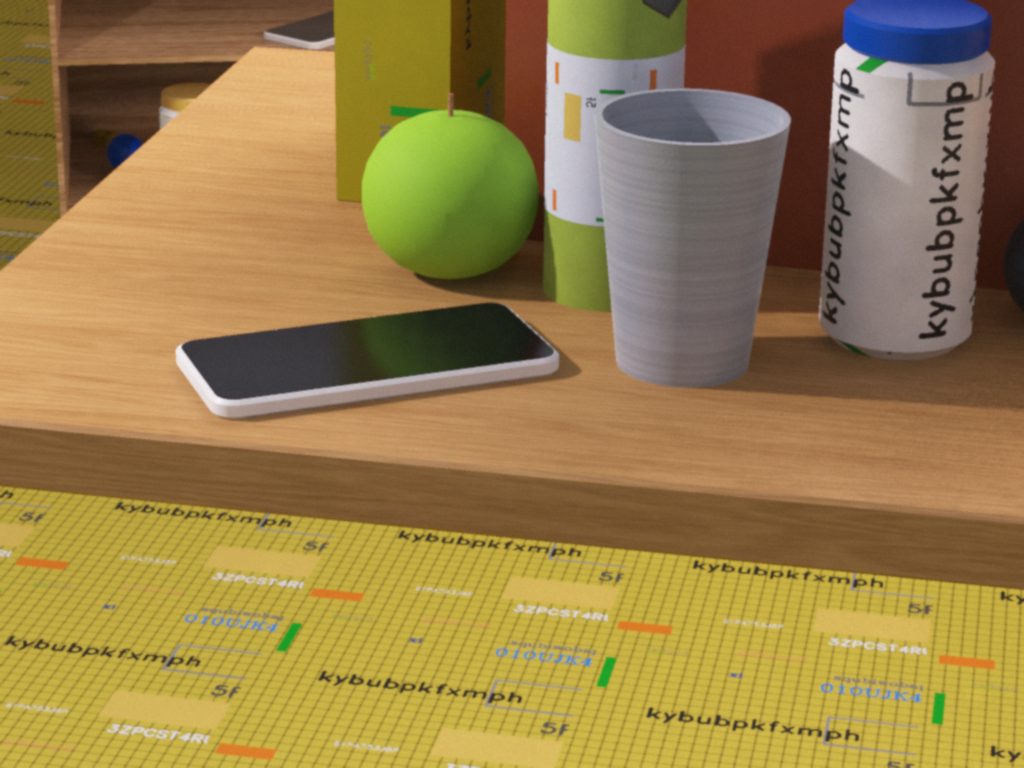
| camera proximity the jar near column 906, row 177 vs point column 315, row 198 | The jar near column 906, row 177 |
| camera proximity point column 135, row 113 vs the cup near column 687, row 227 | The cup near column 687, row 227 |
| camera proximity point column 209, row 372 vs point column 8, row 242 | Point column 209, row 372 |
